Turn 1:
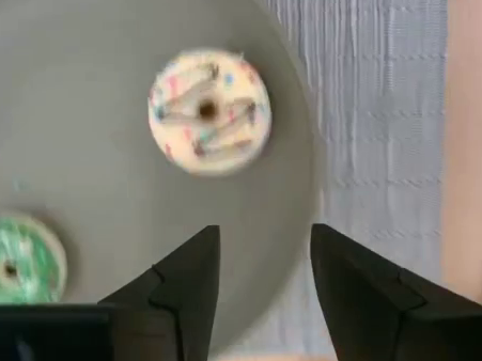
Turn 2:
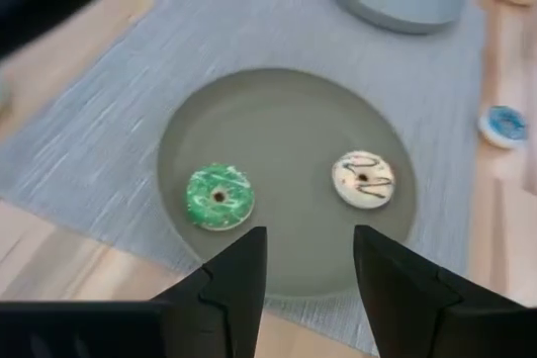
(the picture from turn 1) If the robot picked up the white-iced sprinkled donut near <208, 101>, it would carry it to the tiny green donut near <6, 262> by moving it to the left in the frame.
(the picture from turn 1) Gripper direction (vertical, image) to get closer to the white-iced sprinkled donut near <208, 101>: up.
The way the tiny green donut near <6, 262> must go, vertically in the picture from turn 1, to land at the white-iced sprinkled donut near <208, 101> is up.
